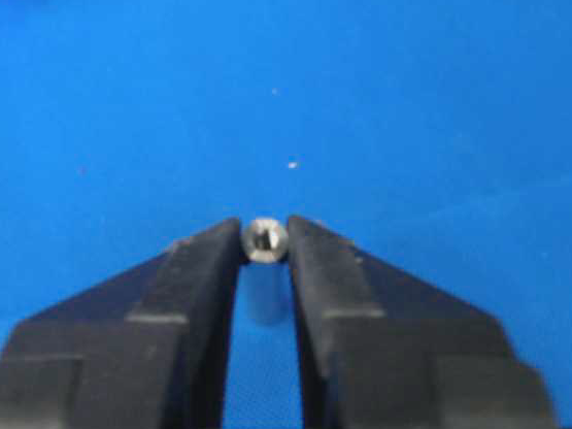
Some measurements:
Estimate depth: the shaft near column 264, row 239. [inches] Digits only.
6.0
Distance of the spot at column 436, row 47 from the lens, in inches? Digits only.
10.1
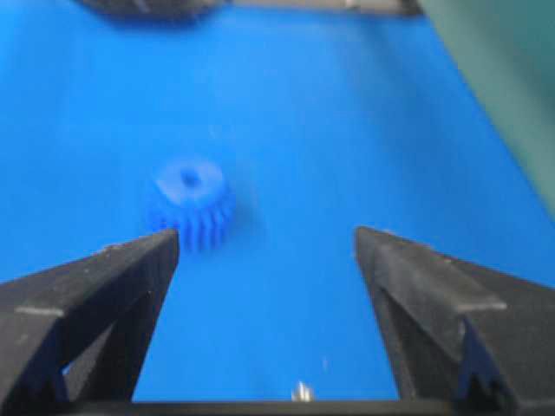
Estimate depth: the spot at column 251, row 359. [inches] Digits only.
13.9
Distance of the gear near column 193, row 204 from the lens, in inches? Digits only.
15.0
